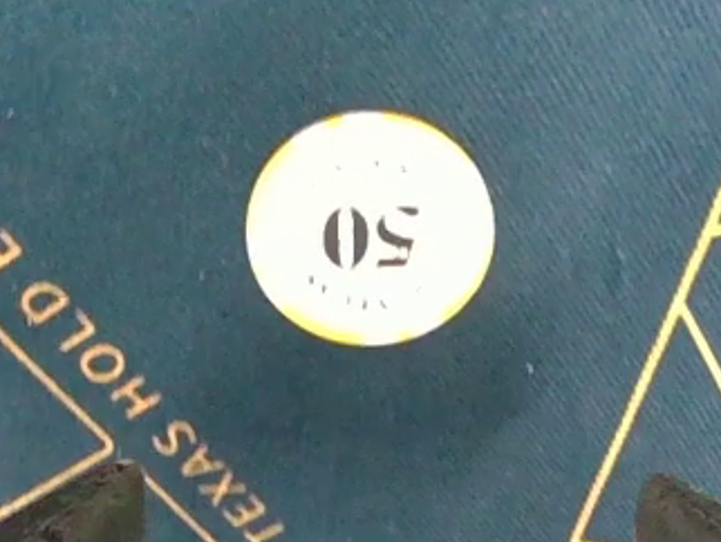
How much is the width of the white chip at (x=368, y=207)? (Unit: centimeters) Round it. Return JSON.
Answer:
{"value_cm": 4}
